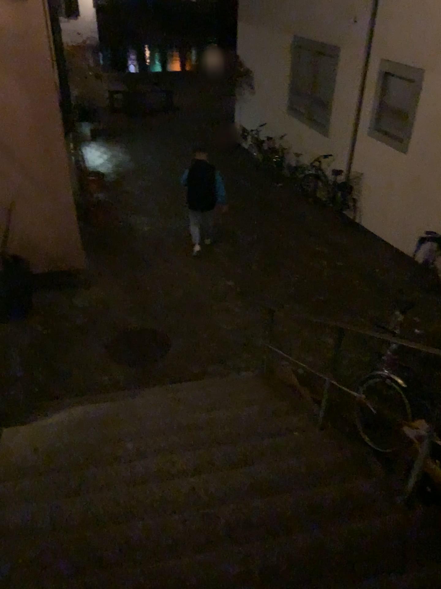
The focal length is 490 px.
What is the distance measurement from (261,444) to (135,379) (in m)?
1.86

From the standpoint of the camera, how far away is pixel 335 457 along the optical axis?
2902 millimetres

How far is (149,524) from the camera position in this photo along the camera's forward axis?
231cm

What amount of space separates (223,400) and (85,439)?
118 centimetres

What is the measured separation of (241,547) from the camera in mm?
2098

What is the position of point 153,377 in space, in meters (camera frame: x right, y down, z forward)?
(-0.64, 0.87, 4.77)

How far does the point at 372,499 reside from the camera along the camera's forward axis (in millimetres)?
2391

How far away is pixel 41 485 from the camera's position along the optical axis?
2.84 metres

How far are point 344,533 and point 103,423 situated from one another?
2250mm

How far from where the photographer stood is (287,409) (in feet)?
12.9

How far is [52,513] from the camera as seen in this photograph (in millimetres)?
2531

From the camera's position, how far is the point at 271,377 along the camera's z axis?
15.4 ft

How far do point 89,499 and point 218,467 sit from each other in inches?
30.4

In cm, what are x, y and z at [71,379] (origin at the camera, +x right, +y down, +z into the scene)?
(-144, 89, 474)

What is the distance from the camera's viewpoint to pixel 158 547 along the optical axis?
2152 millimetres

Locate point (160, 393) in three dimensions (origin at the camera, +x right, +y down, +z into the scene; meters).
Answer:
(-0.54, 0.96, 4.45)
